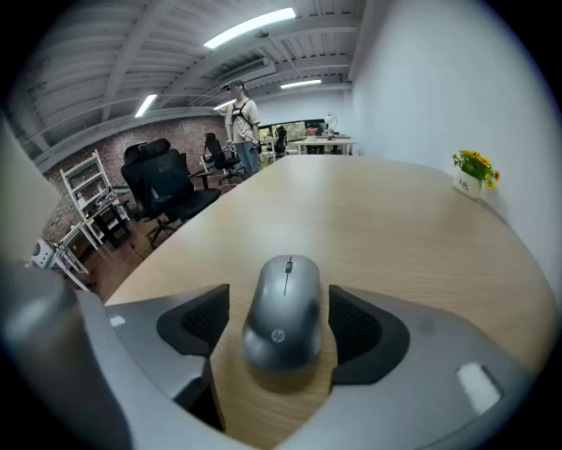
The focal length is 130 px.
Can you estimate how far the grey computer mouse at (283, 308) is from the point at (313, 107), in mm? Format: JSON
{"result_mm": 6363}

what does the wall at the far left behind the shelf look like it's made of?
Brick

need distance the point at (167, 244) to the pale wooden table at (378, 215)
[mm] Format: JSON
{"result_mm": 417}

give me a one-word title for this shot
Office

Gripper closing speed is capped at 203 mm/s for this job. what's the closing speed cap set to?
The gripper closing speed is capped at 203 mm/s.

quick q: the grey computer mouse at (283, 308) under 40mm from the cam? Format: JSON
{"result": false}

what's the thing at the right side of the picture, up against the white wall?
A small potted plant with yellow flowers

